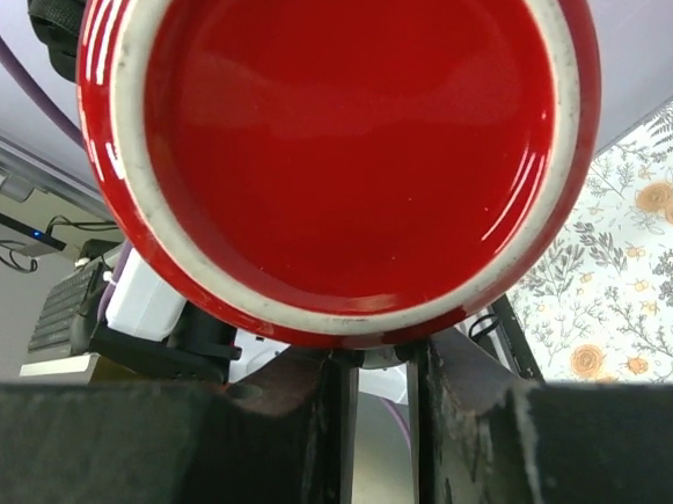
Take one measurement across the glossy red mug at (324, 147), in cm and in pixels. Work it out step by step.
Real size ≈ 8.4 cm
Edge pixels: (88, 147), (592, 147)
Size in the image = 592 - 88 = 504 px
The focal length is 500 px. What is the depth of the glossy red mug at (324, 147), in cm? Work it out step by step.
Depth = focal length × real size / size in the image = 500 × 8.4 / 504 = 8.3 cm
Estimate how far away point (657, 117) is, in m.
0.68
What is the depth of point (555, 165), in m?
0.09
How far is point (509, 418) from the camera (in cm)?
4.0
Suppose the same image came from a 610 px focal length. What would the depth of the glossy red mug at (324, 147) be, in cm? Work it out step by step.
Depth = focal length × real size / size in the image = 610 × 8.4 / 504 = 10.2 cm
